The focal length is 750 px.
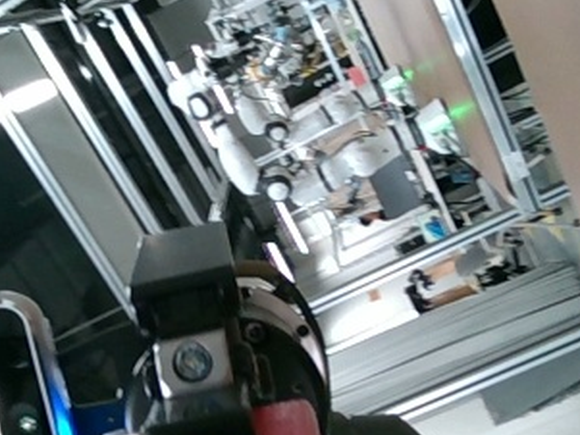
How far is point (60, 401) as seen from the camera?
27.2 centimetres

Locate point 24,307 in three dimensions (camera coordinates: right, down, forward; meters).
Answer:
(-0.100, 0.034, 0.277)

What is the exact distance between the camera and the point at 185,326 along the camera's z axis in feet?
0.602

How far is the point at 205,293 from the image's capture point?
0.616 ft

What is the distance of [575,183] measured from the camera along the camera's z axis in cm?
140.4

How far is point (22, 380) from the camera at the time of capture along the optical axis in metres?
0.279

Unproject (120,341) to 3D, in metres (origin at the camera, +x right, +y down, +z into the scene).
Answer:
(-0.059, 0.044, 0.257)

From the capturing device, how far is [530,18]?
1.203 metres

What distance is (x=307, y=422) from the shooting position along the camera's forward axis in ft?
0.545

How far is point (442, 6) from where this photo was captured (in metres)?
1.996

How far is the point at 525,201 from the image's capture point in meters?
2.136
